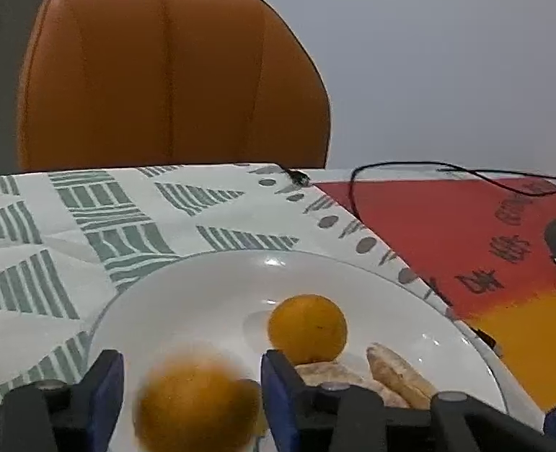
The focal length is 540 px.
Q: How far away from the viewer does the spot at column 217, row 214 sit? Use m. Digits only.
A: 0.431
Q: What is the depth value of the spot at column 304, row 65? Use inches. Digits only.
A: 31.8
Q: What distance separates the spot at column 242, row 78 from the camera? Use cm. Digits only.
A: 79.6
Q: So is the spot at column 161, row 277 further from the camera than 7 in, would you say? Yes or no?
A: yes
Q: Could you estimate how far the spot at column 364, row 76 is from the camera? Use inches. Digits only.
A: 46.6
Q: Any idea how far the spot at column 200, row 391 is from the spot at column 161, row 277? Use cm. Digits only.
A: 16.5
